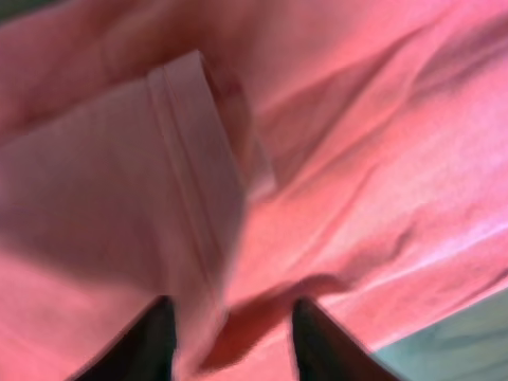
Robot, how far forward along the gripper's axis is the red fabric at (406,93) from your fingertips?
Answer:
The red fabric: 0.076 metres.
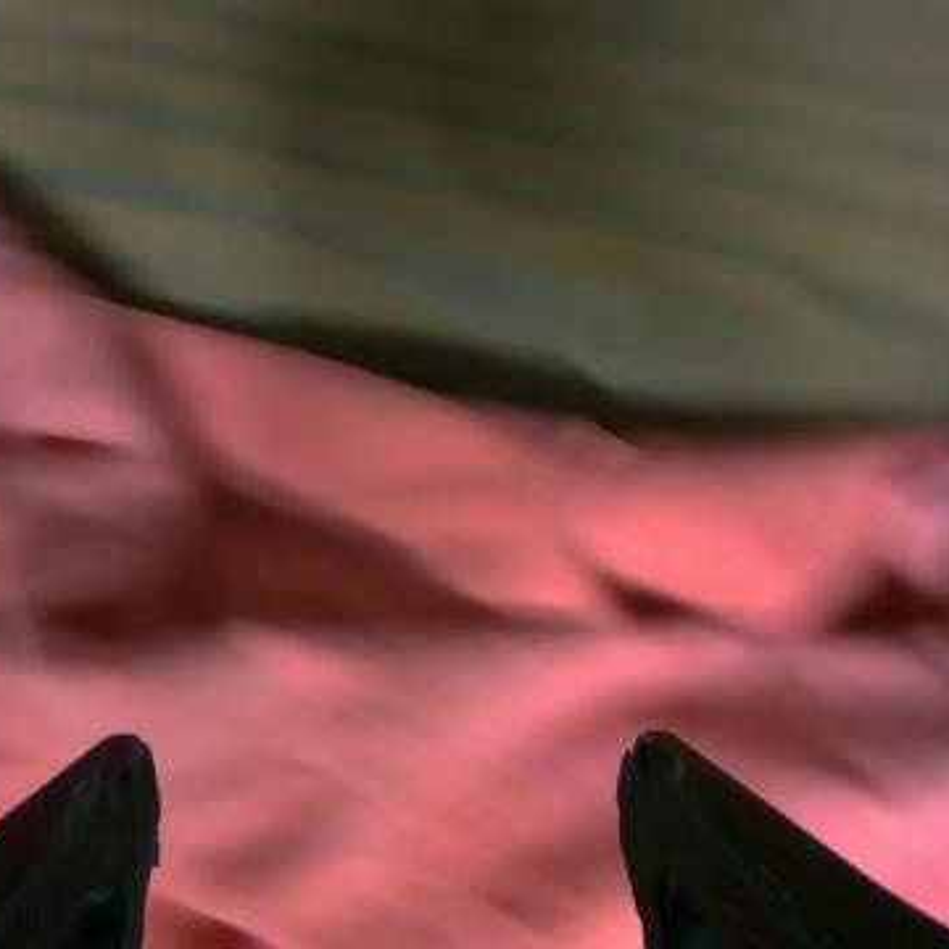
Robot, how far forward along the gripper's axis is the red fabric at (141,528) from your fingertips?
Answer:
The red fabric: 0.095 metres.
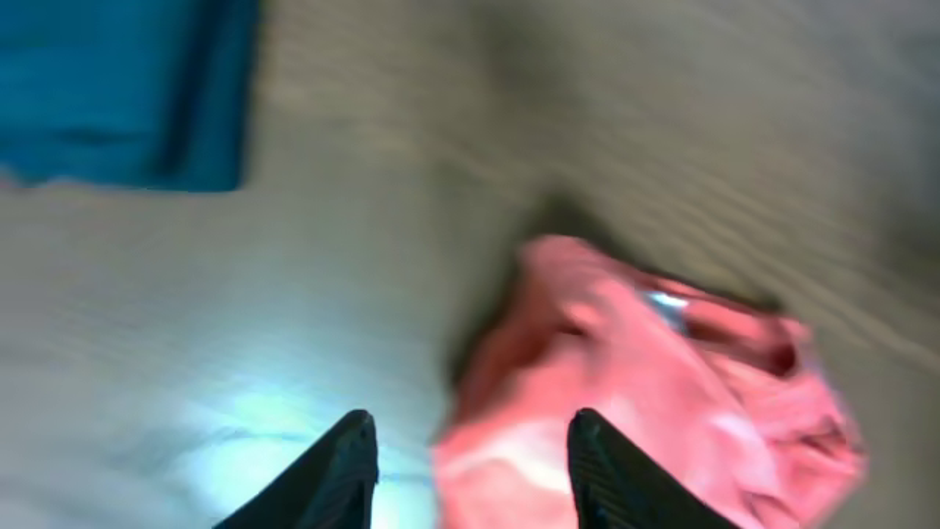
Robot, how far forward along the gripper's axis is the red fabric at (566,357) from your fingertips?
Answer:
The red fabric: 0.140 metres.
